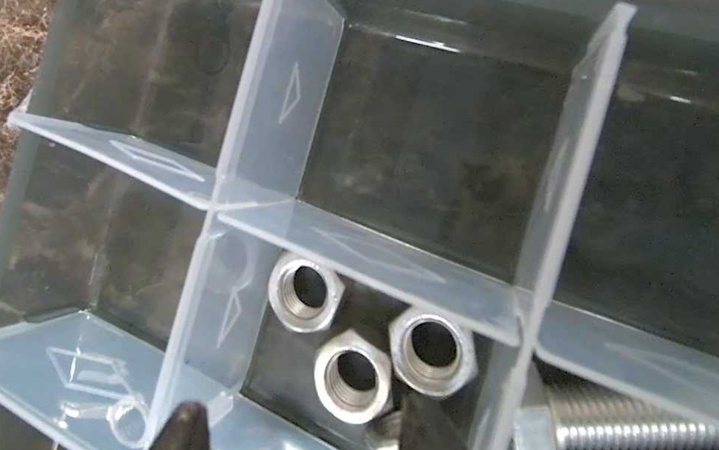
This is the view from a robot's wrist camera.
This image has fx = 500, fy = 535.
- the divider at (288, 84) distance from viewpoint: 135 mm
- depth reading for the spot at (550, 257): 101 mm
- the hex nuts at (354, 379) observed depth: 168 mm
